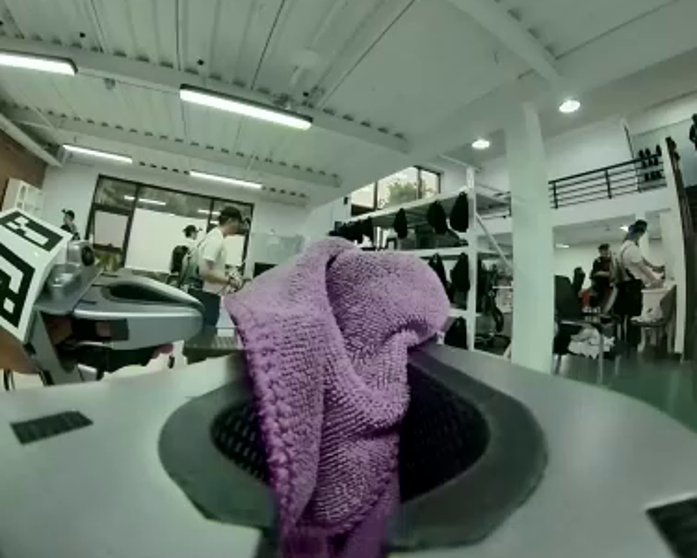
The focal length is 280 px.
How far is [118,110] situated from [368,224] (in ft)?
12.47

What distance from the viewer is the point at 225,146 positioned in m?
3.88

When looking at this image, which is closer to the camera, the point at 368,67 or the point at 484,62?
the point at 484,62

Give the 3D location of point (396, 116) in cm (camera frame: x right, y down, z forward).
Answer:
(53.8, -176.0, 270.1)

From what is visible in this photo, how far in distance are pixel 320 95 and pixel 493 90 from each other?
1715 mm

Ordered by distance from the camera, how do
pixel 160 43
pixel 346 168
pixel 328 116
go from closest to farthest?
pixel 160 43, pixel 328 116, pixel 346 168

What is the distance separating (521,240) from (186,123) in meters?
4.21

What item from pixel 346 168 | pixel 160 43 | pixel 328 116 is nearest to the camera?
pixel 160 43

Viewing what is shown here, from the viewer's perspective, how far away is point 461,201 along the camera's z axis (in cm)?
183.0

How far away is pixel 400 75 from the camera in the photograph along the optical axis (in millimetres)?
1993

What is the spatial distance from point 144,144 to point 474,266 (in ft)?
16.00

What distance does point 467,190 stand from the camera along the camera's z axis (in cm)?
181.4

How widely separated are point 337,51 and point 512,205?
189.8cm

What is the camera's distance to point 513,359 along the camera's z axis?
199.2 cm

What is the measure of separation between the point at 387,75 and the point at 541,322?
238.0 centimetres

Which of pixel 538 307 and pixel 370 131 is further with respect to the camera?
pixel 370 131

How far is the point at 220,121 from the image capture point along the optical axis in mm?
3085

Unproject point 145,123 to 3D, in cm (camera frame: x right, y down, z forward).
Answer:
(-303.8, -208.0, 318.9)

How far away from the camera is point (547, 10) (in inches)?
40.53

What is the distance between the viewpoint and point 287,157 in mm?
4170

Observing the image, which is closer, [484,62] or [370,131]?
[484,62]

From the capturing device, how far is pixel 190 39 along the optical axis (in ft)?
5.29

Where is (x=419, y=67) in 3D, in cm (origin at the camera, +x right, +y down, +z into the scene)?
(60.2, -172.7, 186.4)
